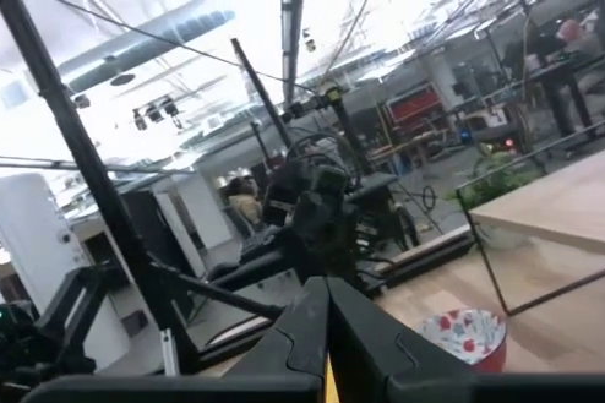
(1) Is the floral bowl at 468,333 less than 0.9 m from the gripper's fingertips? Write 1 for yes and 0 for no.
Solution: 1
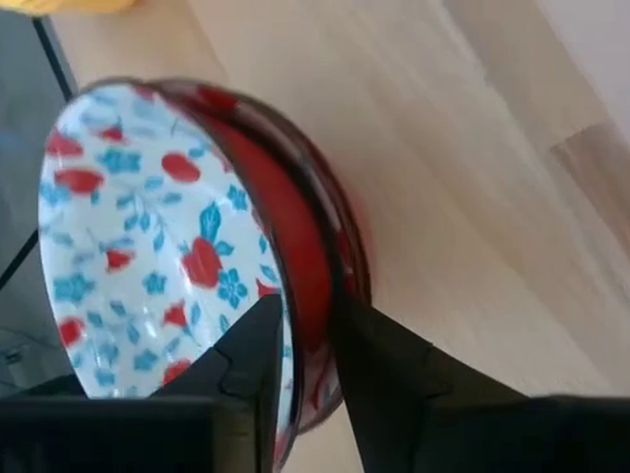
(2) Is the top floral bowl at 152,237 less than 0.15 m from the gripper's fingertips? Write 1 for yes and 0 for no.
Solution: 1
